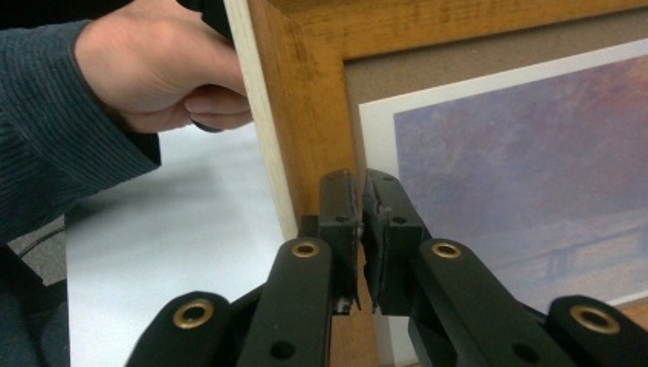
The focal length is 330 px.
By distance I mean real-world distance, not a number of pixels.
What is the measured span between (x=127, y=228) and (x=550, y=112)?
0.914 feet

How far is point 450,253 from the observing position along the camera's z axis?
0.071 meters

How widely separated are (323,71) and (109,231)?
9.51 inches

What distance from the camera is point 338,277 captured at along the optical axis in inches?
3.06

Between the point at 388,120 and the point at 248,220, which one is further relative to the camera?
the point at 248,220

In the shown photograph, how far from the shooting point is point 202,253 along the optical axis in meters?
0.240

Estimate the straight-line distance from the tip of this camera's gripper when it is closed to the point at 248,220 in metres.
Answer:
0.159

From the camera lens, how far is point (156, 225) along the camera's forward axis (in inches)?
10.14

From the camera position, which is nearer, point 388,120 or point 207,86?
point 388,120

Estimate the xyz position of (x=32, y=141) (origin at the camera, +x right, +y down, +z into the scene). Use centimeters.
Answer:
(-14.6, -2.1, 16.6)

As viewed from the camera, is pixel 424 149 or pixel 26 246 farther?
pixel 26 246

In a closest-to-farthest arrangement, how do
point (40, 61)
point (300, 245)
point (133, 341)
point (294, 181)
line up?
point (300, 245)
point (294, 181)
point (40, 61)
point (133, 341)

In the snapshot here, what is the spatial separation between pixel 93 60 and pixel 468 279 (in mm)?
184

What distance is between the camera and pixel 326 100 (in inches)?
3.90

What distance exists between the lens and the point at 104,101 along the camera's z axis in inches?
6.64

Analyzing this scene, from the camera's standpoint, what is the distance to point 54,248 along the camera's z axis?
1051 millimetres

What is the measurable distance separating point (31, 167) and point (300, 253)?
0.604 feet

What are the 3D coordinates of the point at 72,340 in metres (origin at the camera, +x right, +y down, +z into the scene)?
(-0.158, 0.099, 0.207)

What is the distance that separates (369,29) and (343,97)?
2.0cm

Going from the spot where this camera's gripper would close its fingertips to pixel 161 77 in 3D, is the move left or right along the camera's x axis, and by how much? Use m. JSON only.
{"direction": "left", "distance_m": 0.085}

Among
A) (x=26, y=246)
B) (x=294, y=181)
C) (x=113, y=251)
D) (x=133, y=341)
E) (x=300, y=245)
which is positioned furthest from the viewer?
(x=26, y=246)

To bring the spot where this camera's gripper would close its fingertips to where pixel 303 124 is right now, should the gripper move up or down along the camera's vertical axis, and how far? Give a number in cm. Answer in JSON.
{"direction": "up", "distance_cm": 2.4}

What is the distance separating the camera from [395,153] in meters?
0.109

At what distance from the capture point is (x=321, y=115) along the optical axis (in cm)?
10.1

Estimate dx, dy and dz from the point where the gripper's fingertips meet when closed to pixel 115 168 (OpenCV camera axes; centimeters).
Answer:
(-12.9, -1.5, 7.8)

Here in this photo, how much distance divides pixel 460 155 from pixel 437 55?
0.114ft

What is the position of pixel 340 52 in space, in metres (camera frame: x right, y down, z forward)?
(0.005, -0.037, 0.095)
